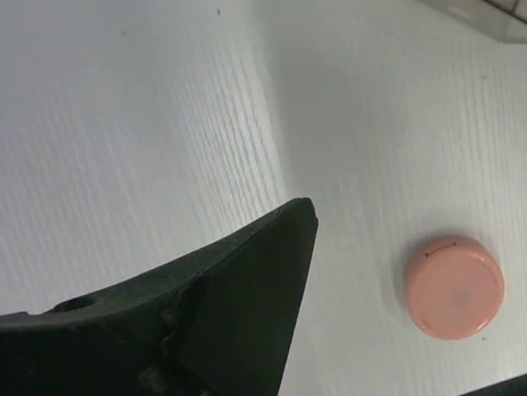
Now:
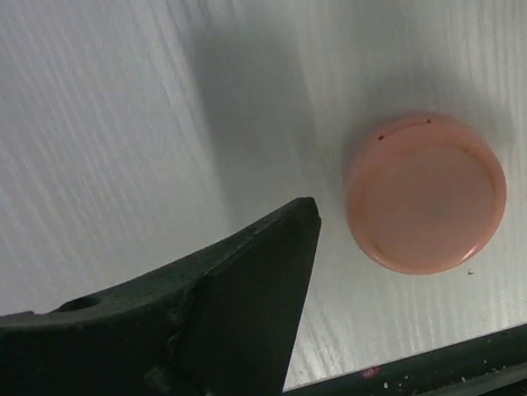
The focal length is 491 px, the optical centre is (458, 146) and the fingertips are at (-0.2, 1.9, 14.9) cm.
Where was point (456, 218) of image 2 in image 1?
[473, 303]
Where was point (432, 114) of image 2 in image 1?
[456, 239]
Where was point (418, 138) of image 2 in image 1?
[449, 254]
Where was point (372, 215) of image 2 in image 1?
[422, 303]
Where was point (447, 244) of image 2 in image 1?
[468, 319]
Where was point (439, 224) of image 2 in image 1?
[463, 307]
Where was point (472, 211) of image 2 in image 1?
[483, 298]
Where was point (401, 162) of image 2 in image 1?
[439, 269]
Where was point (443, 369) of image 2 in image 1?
out of view
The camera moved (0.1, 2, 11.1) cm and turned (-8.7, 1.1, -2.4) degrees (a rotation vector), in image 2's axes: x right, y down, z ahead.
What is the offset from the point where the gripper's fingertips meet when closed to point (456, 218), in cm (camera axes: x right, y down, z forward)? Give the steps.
Same point in image 1: (473, 303)
Lens distortion: small
Corrected for the turn = (473, 303) rotated by (8.7, -1.1, 2.4) degrees = (458, 224)
Shift in y = 224 − 218 = 6 px, too small to triangulate
Depth ≈ 16.5 cm
Right of the camera = (x − centre x) × depth / focal length = (456 − 458) × 16.5 / 491 = -0.1 cm
Down from the camera = (y − centre y) × depth / focal length = (218 − 146) × 16.5 / 491 = 2.4 cm
From the fingertips = (right, down, depth) − fingertips = (-0.1, 2.4, 16.5) − (-0.2, 1.9, 14.9) = (0.1, 0.5, 1.6) cm
Between the fingers? maybe
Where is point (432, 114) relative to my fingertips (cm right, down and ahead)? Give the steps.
Same point in image 1: (456, 239)
Lens distortion: small
Corrected for the turn = (456, 239) rotated by (8.7, -1.1, 2.4) degrees = (444, 163)
Shift in y = 163 − 114 = 49 px
Pixels from centre = 163 − 146 = 17 px
Depth = (focal length × move down − pixels from centre × move ahead) / shift = (491 × 2 − 17 × 11.1) / 49 = (982 − 188.7) / 49 = 793.3 / 49 = 16.2 cm
Right of the camera = (x − centre x) × depth / focal length = (432 − 458) × 16.2 / 491 = -0.9 cm
Down from the camera = (y − centre y) × depth / focal length = (114 − 146) × 16.2 / 491 = -1.1 cm
From the fingertips = (right, down, depth) − fingertips = (-0.9, -1.1, 16.2) − (-0.2, 1.9, 14.9) = (-0.7, -3.0, 1.3) cm
Between the fingers? no
